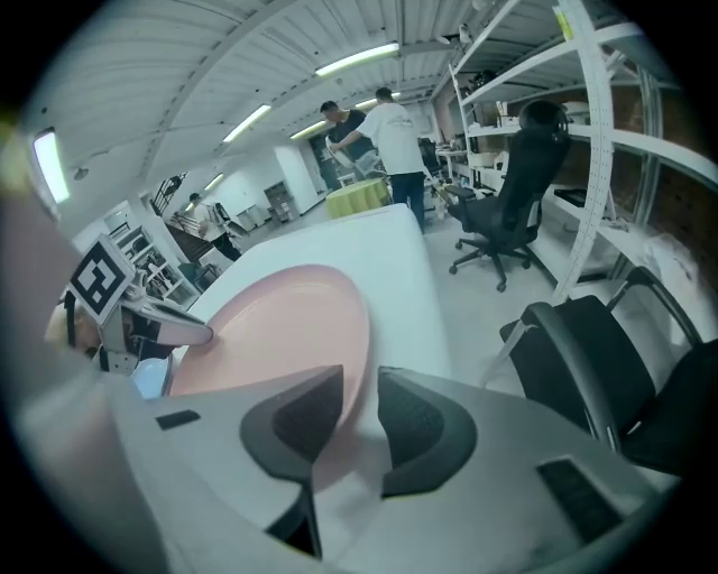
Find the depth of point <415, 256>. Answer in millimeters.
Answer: 232 mm
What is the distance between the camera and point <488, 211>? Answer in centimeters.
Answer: 91.6 cm
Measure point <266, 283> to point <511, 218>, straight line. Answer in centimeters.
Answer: 114.7 cm
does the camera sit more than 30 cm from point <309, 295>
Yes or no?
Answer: No
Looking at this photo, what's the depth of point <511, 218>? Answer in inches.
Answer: 28.3 in
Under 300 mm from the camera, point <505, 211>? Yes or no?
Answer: No
